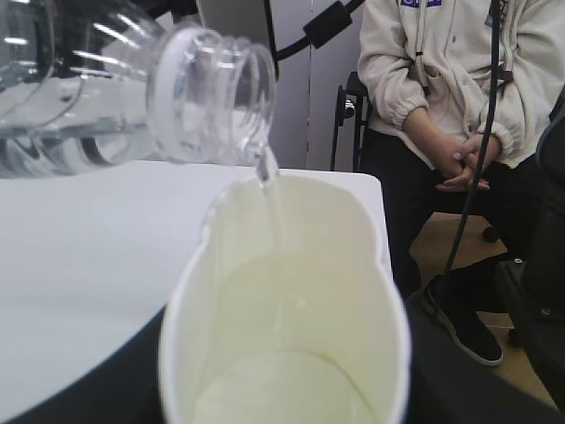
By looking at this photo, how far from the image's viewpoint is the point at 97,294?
453mm

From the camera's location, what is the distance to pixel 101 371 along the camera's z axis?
0.264 ft

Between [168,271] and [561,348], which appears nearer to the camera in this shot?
[561,348]

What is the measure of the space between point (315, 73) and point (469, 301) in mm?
899

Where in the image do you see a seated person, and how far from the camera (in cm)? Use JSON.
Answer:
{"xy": [454, 102], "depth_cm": 114.4}

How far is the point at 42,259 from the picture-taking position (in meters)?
0.50

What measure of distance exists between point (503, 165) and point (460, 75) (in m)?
0.24

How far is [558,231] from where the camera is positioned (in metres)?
0.37

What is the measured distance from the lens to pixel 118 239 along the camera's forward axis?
0.53 m

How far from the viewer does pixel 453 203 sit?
3.979ft

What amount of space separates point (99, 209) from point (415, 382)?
0.58 metres

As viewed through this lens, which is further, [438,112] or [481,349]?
[481,349]

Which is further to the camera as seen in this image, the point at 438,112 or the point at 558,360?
the point at 438,112

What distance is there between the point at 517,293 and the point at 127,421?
427 mm

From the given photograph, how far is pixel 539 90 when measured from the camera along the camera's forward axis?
3.474ft

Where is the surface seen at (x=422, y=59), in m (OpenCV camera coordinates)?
(0.342, -0.374, 1.120)

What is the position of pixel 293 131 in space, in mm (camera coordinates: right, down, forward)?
(43, -307, 1743)

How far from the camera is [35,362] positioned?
380mm
